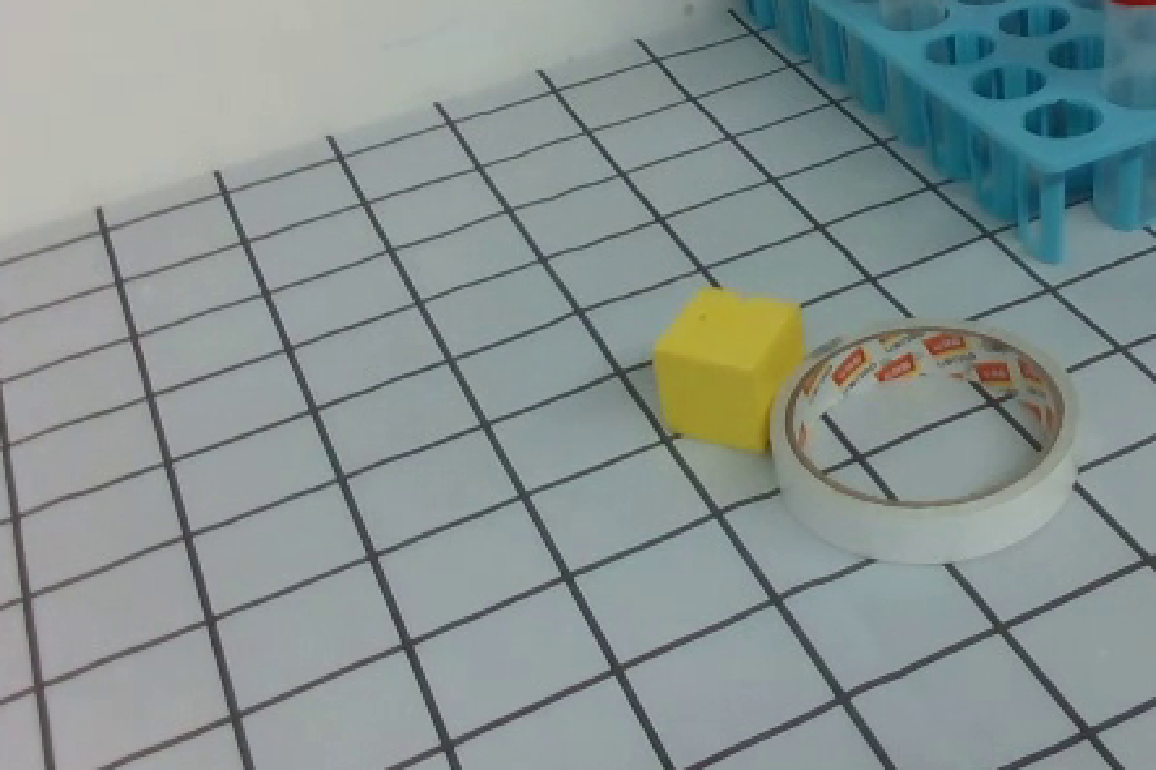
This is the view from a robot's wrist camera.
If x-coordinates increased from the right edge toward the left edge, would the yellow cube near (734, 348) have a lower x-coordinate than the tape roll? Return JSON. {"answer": "no"}
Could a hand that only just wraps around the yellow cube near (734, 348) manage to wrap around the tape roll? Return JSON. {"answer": "no"}
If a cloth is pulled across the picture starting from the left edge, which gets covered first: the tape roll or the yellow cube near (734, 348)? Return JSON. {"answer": "the yellow cube"}
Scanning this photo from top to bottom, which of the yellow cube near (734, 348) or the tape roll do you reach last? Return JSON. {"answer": "the tape roll"}
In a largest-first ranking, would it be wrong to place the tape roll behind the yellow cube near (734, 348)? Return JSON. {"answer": "yes"}
